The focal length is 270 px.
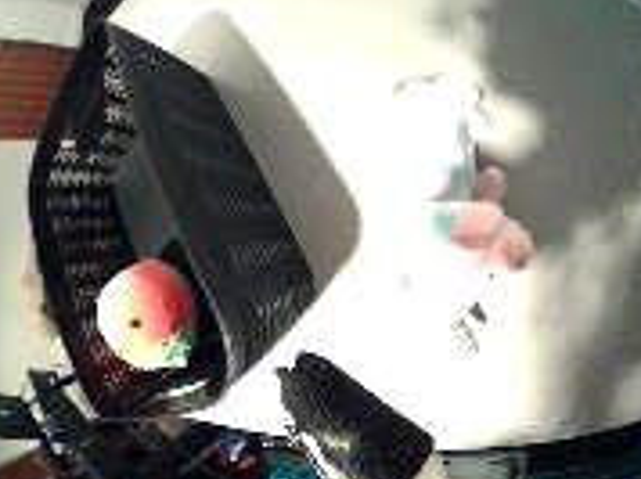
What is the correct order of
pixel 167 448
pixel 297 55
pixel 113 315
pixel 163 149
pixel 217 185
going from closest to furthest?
pixel 163 149, pixel 217 185, pixel 113 315, pixel 297 55, pixel 167 448

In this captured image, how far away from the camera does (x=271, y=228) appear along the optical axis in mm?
218

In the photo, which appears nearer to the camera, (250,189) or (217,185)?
(217,185)

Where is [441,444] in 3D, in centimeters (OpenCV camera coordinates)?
(12.4, 18.4, 20.3)

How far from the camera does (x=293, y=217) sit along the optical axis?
0.837 ft

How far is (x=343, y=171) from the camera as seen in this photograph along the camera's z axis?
0.24 meters

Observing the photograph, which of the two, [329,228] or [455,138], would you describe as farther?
[329,228]

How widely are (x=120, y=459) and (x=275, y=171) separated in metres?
0.92

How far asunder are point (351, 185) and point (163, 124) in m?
0.15

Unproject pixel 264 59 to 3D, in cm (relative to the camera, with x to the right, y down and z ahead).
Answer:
(-5.0, -19.2, 26.0)

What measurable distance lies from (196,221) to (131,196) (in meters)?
0.31

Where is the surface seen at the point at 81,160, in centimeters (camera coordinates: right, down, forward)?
(-33.6, -13.6, 30.1)

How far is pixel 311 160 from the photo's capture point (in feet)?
0.81

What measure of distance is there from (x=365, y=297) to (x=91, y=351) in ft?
1.09

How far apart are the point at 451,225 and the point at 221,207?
0.13 m

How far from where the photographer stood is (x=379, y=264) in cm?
22.7

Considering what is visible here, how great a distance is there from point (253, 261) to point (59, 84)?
304 mm

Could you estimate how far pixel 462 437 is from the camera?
0.20 m

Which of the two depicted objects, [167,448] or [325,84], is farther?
[167,448]

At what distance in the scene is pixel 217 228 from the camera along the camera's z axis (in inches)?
5.92

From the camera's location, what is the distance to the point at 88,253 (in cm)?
30.2

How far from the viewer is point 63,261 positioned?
0.26 metres

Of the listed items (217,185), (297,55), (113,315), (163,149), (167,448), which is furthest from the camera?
(167,448)
